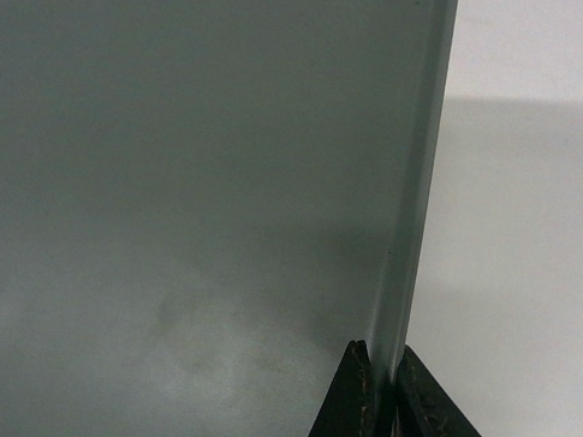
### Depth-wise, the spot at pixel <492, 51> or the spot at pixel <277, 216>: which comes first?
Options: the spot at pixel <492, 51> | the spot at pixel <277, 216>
the spot at pixel <277, 216>

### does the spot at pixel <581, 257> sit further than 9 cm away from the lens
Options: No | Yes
Yes

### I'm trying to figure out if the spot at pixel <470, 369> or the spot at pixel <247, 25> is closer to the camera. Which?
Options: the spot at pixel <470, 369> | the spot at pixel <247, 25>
the spot at pixel <247, 25>

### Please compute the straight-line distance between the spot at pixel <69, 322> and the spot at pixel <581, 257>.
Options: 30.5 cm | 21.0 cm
21.0 cm

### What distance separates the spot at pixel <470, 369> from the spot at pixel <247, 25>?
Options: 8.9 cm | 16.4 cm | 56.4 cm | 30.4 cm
16.4 cm

